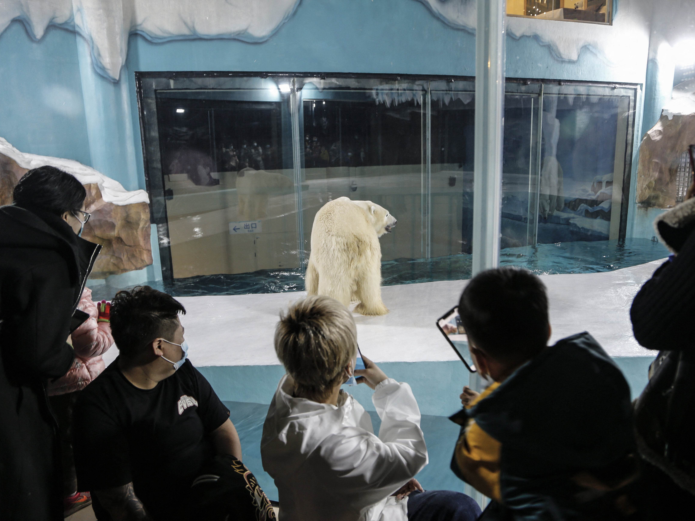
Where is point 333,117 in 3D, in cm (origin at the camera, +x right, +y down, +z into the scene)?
(-11, -120, 399)

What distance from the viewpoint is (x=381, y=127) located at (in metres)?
3.90

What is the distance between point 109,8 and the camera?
11.8 feet

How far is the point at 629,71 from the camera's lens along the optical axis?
239 centimetres

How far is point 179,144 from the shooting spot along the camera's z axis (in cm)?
406

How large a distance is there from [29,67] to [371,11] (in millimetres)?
2413

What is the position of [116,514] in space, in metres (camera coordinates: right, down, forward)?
(-0.55, 0.60, 1.14)

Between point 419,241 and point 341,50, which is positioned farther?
point 419,241

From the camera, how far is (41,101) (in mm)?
3359

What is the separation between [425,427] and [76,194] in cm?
206

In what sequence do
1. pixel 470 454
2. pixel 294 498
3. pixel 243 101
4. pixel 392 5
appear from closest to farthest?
pixel 470 454, pixel 294 498, pixel 392 5, pixel 243 101

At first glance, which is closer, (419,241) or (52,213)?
(52,213)

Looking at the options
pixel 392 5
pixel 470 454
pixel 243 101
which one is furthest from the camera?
pixel 243 101

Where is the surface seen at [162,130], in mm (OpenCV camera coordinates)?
(-1503, -1061, 3912)

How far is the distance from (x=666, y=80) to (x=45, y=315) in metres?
2.71

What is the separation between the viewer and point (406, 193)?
13.1 ft

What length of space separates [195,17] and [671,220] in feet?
12.9

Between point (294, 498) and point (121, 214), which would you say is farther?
point (121, 214)

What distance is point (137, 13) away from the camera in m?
3.67

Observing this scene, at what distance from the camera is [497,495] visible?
2.48 feet

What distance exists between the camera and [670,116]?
2343 mm

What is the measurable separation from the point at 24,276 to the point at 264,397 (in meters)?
1.79

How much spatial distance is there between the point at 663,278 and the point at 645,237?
296 cm
